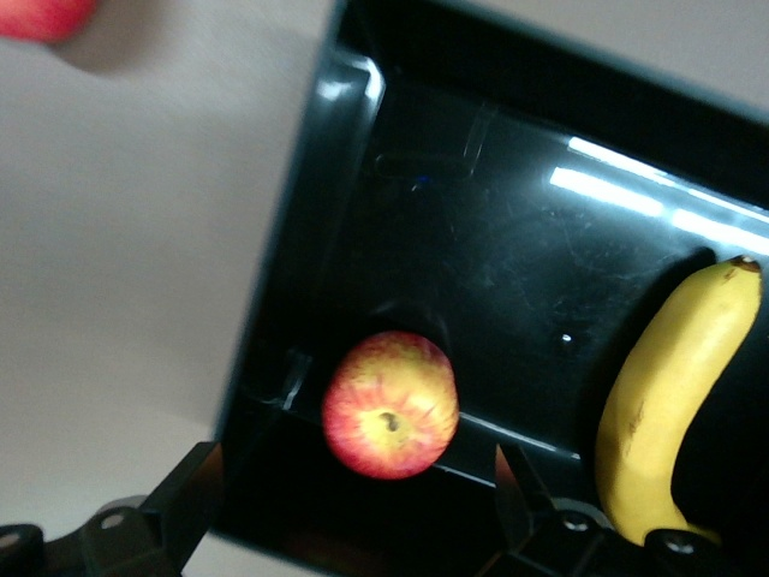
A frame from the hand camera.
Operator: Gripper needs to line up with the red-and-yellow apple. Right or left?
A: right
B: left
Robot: A
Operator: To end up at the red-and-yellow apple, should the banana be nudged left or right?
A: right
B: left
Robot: B
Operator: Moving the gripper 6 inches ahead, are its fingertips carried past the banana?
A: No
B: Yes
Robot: B
